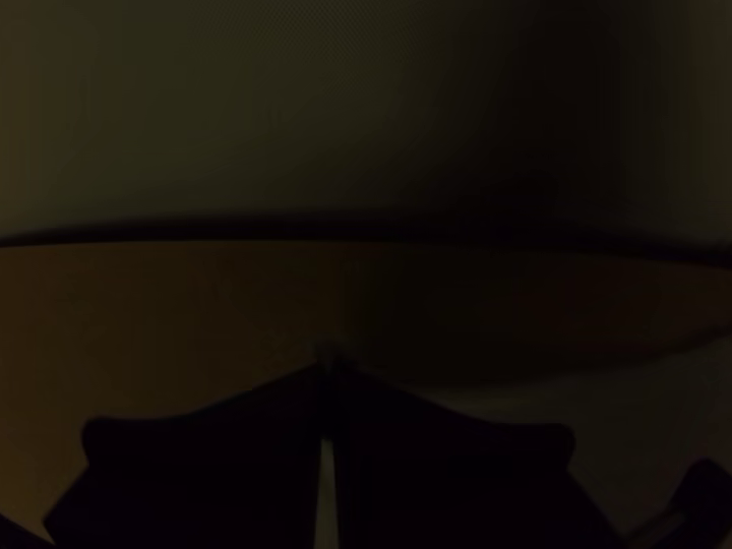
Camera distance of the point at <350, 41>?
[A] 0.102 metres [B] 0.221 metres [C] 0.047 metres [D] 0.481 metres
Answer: A
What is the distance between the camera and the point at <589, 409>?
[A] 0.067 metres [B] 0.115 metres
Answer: B
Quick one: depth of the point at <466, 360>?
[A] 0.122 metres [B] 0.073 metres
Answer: A
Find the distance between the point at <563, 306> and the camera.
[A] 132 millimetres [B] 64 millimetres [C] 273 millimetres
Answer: A
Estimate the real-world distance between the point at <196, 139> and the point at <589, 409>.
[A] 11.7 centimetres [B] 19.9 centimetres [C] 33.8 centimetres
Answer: B
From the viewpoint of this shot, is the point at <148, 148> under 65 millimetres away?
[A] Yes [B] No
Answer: B
